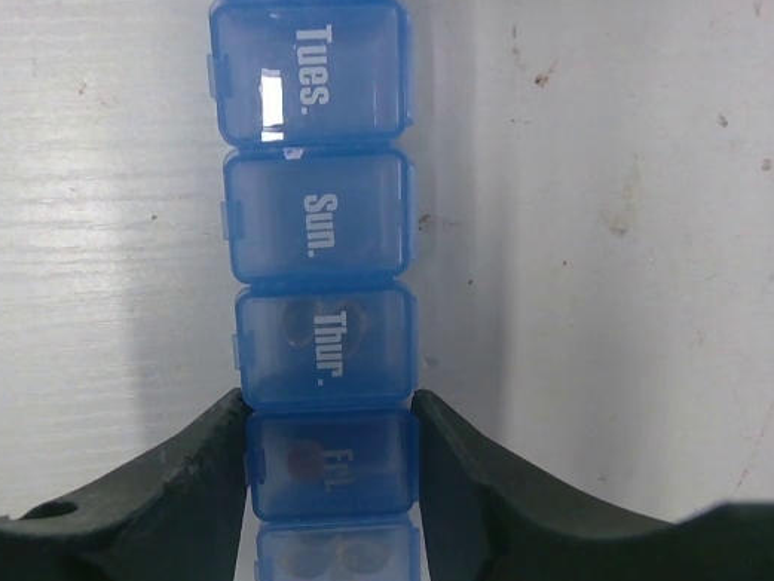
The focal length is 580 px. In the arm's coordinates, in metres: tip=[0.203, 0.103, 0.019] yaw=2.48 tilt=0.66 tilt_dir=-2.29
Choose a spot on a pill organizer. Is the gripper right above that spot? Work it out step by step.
Pill organizer: pixel (308, 66)
Where the gripper would land: (332, 402)
Error right in the image ~ -0.006 m
Error up in the image ~ 0.076 m
Image right, in the arm's axes = (cos(yaw), sin(yaw)) = (cos(2.48), sin(2.48)) = (-0.789, 0.614)
Image up, in the arm's axes = (-sin(yaw), cos(yaw)) = (-0.614, -0.789)
Move = error right * image right + error up * image up = -0.006 * (-0.789, 0.614) + 0.076 * (-0.614, -0.789) = (-0.042, -0.064) m
Goal = tip + move = (0.203, 0.103) + (-0.042, -0.064) = (0.161, 0.039) m
Distance to move = sqrt((-0.042)**2 + (-0.064)**2) = 0.077 m
Lined up (within 0.02 m)? 0.077 >= 0.02, so no
